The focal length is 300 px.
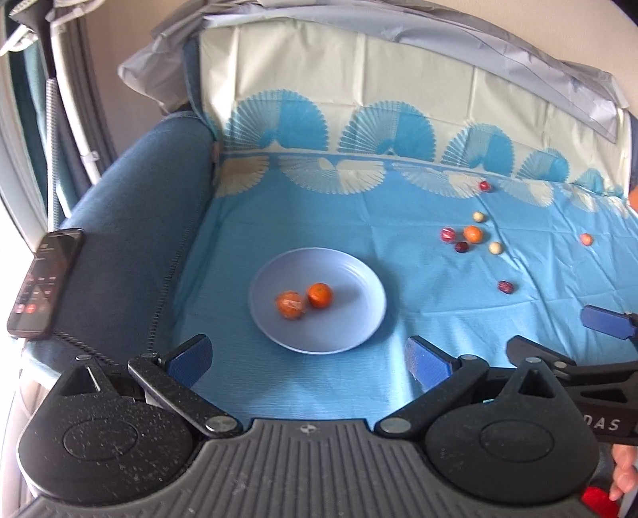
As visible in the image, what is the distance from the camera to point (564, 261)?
1.636ft

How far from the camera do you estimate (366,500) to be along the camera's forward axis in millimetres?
39

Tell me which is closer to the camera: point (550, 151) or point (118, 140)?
point (550, 151)

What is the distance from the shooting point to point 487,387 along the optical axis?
81 mm

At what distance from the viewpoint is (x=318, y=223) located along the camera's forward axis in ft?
1.869

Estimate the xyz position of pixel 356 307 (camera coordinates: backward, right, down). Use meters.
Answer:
(-0.424, 0.065, 0.060)

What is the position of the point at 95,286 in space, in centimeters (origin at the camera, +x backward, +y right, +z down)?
(-27.0, -24.4, 2.3)

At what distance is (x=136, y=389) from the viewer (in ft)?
0.272

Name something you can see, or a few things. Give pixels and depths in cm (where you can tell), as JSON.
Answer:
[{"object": "phone", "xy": [46, 283]}, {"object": "wrapped orange fruit", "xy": [291, 305], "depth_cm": 39.4}, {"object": "pale blue plate", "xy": [359, 287], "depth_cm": 45.1}, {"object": "bare orange", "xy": [320, 295], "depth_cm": 41.3}, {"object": "blue sofa armrest", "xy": [132, 223], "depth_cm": 35.5}]

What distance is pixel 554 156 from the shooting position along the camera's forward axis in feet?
2.248

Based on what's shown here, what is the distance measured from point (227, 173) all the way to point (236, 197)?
0.100 metres

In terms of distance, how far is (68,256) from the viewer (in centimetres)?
26.2

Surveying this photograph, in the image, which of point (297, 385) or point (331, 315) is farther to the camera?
point (331, 315)

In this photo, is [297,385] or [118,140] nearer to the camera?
[297,385]

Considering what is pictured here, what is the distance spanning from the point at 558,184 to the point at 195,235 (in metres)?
1.082

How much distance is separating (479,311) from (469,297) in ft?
0.103

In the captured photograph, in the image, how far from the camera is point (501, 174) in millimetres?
742

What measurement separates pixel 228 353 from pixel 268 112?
1.795 feet
